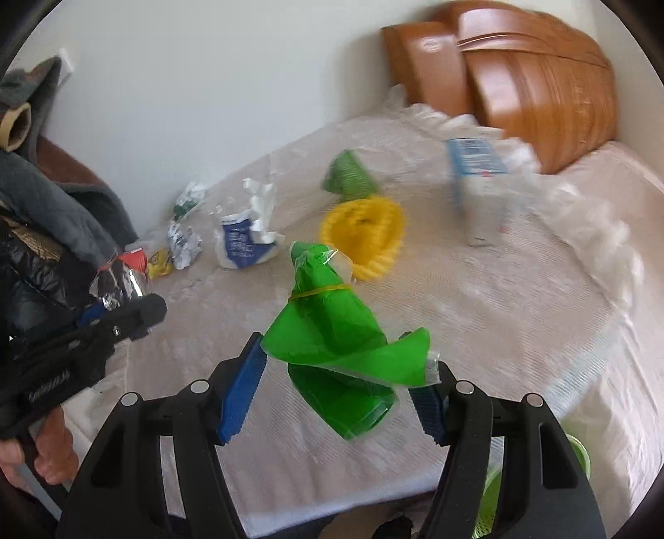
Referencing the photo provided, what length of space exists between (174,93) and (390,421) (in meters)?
0.619

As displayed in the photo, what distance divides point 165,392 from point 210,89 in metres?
0.527

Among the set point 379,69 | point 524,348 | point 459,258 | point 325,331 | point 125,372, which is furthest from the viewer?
point 379,69

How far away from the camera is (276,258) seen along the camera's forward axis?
0.970 feet

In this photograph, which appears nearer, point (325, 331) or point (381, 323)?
point (325, 331)

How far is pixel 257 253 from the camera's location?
0.941 ft

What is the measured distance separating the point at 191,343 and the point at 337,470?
0.704 feet

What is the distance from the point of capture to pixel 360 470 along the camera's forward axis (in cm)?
14.6

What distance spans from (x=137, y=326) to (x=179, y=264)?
247 millimetres

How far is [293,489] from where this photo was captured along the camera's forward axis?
0.147 metres

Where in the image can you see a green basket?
(581,454)

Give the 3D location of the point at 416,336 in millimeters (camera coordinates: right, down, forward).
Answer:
(30, 22, 83)

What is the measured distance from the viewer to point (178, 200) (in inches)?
17.05

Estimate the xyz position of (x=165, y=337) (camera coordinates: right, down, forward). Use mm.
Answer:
(-221, 86, 283)

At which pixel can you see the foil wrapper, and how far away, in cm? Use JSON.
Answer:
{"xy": [118, 282], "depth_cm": 11.5}

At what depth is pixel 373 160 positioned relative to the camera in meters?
0.349

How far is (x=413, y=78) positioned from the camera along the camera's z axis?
37.3cm

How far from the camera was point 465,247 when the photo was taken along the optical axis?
8.78 inches

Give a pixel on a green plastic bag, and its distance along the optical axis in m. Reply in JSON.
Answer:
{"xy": [328, 327], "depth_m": 0.107}

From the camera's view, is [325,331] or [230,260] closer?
[325,331]
